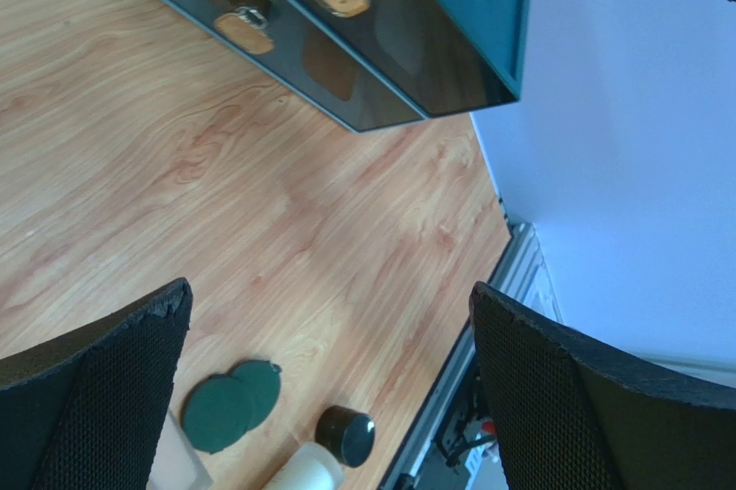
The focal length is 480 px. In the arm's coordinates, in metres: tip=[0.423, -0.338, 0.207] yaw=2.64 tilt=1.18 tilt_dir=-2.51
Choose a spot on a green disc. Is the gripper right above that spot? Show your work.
Green disc: at (218, 410)
Spot straight below the gripper: (96, 285)
Error right in the image ~ 0.085 m
Error up in the image ~ -0.084 m
Image right, in the arm's axes = (cos(yaw), sin(yaw)) = (cos(2.64), sin(2.64)) = (-0.877, 0.481)
Image up, in the arm's axes = (-sin(yaw), cos(yaw)) = (-0.481, -0.877)
Move = error right * image right + error up * image up = 0.085 * (-0.877, 0.481) + (-0.084) * (-0.481, -0.877) = (-0.034, 0.115) m
Goal = tip + move = (0.423, -0.338) + (-0.034, 0.115) = (0.389, -0.223) m
Distance to move = sqrt((-0.034)**2 + 0.115**2) = 0.120 m
Lined up (within 0.02 m)? 0.120 >= 0.02, so no
